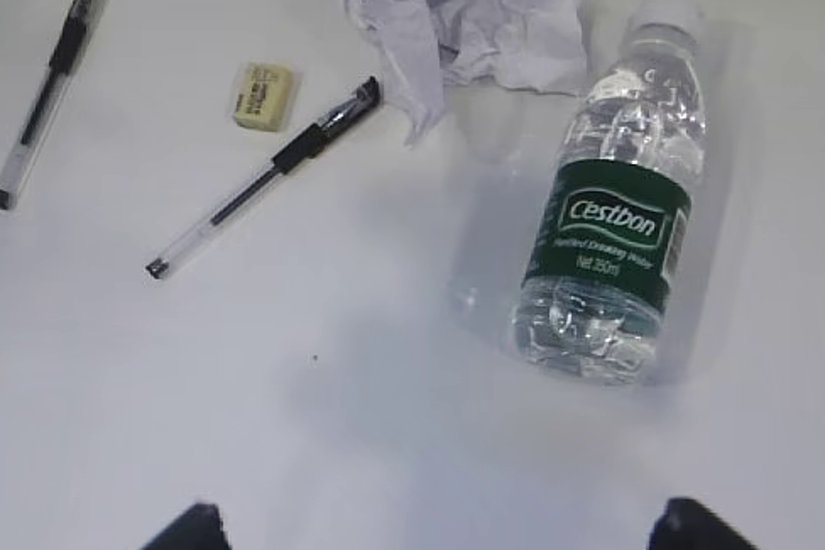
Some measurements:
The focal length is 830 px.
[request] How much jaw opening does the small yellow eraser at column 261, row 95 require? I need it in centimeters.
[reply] 2.7 centimeters.
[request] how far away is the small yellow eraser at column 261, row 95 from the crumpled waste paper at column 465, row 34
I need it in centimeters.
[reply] 10.9 centimeters.
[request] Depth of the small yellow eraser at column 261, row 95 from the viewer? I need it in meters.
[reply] 0.425 meters.
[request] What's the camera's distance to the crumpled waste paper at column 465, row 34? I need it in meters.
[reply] 0.422 meters.
